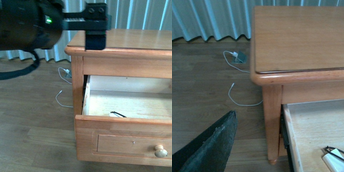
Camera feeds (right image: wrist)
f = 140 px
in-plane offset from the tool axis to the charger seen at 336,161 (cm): right by 11.7, down by 22.5
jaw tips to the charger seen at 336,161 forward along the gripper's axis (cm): 11.0
